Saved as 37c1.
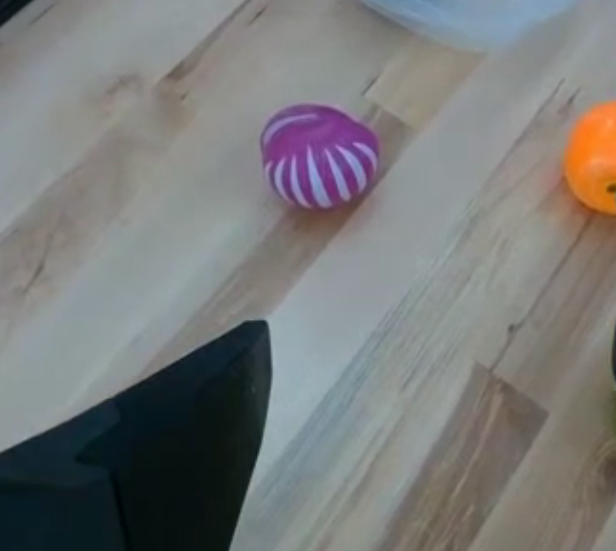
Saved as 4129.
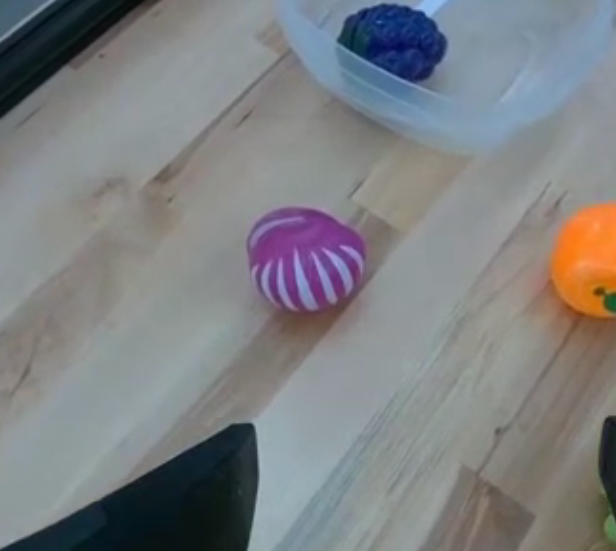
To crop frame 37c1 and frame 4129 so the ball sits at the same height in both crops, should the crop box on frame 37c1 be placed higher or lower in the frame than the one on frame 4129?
higher
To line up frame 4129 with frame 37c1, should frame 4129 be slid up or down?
up
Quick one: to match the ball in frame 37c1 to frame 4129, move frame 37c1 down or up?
down
